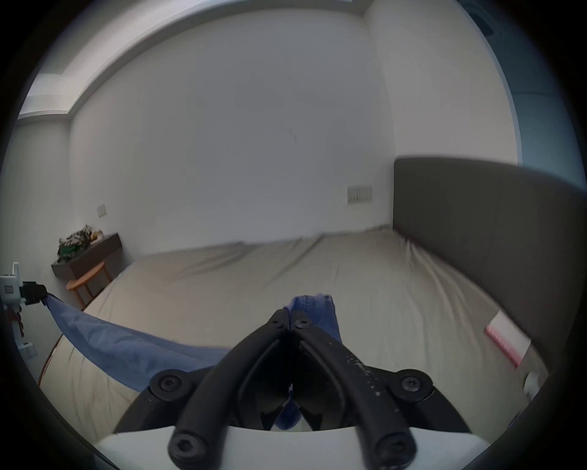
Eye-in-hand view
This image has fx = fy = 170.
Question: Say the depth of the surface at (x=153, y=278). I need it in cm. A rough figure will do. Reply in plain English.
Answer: Estimated at 76 cm.

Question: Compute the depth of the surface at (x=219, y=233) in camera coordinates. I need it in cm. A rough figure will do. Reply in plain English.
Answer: Roughly 108 cm from the viewpoint.

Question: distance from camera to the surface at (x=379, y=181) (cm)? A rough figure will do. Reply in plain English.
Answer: Roughly 102 cm.

